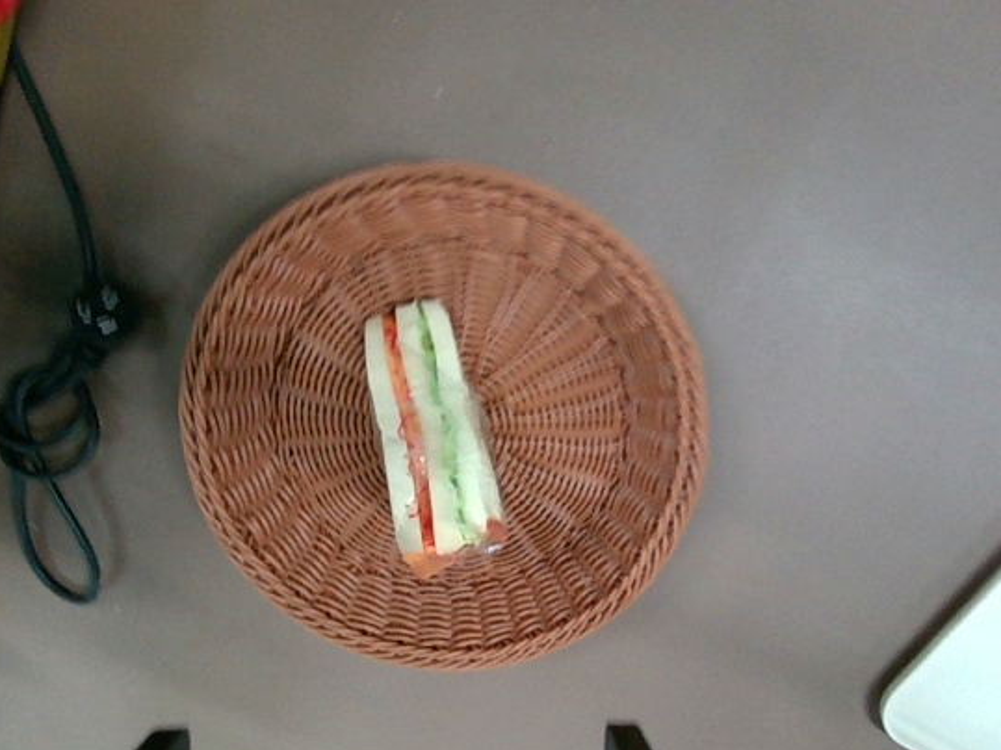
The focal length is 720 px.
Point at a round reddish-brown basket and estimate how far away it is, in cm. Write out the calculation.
Position in the image: (576, 344)
Opposite edges: (208, 297), (681, 534)
Size in the image = sqrt((681 - 208)**2 + (534 - 297)**2) = 529 px
True size ~ 29.1 cm
Distance from the camera = focal length * true size / size in the image = 720 * 29.1 / 529 = 39.6 cm
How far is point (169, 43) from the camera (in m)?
0.392
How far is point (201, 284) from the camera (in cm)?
43.2
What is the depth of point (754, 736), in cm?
52.5
